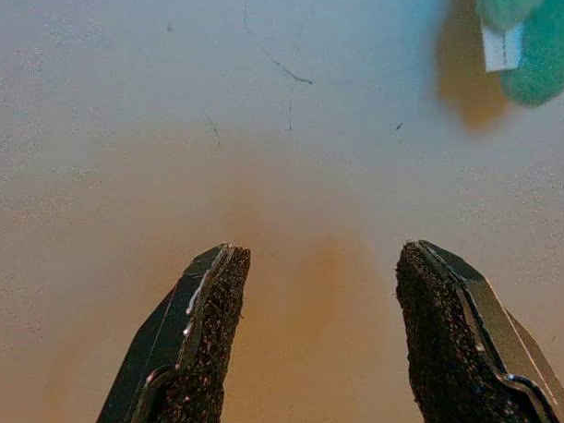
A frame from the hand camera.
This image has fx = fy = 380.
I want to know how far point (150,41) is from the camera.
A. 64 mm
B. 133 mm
B
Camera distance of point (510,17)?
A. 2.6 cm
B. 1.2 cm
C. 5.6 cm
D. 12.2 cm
D
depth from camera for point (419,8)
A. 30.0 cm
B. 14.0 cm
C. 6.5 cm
B
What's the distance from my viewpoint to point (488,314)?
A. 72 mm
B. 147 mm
A
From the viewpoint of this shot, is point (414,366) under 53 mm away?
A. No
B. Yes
A
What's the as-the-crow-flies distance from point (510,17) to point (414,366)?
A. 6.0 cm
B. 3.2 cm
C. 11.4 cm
C
